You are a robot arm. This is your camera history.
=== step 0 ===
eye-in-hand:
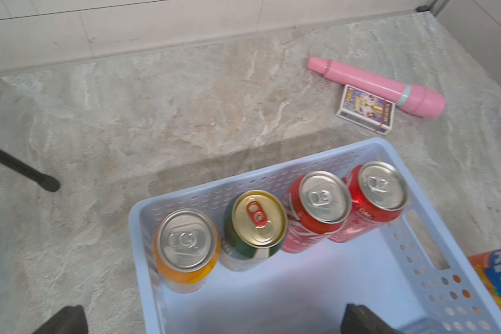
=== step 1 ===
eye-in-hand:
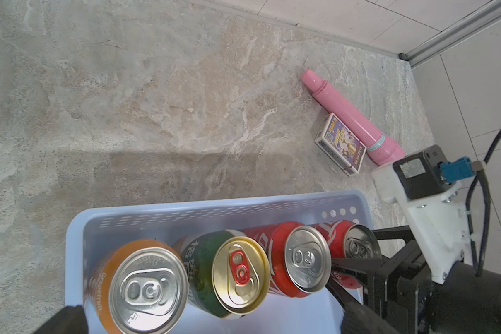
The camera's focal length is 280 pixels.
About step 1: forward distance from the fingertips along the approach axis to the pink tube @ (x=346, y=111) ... 15 in
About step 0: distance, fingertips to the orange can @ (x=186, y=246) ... 6 in
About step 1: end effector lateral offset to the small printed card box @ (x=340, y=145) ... right: 8 in
